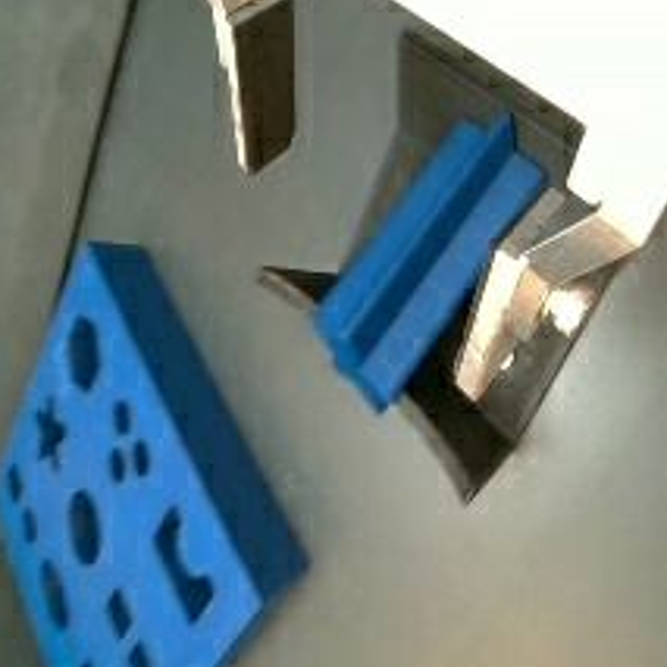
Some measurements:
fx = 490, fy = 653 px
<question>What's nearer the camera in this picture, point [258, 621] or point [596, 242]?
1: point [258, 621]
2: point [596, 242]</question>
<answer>2</answer>
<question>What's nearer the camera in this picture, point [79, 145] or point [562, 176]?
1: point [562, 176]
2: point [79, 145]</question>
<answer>1</answer>
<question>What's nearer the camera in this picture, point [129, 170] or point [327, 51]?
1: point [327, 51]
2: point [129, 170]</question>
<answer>1</answer>
